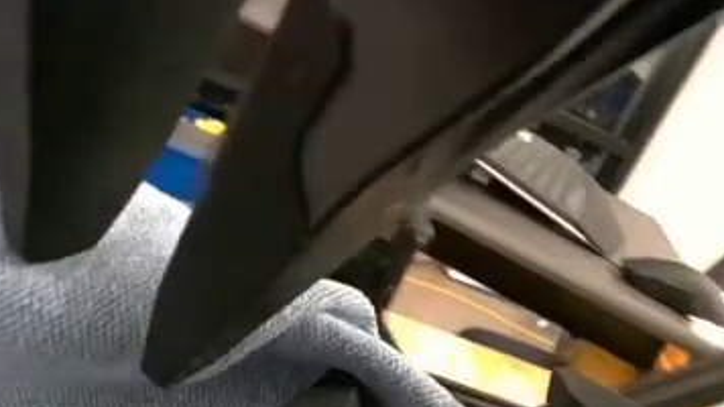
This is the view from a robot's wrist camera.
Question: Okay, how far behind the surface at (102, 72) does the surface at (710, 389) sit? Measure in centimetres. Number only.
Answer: 26.0

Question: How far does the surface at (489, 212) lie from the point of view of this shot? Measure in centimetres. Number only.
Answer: 62.8

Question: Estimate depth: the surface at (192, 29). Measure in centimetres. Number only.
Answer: 7.2

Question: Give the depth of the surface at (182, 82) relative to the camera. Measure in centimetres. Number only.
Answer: 7.5

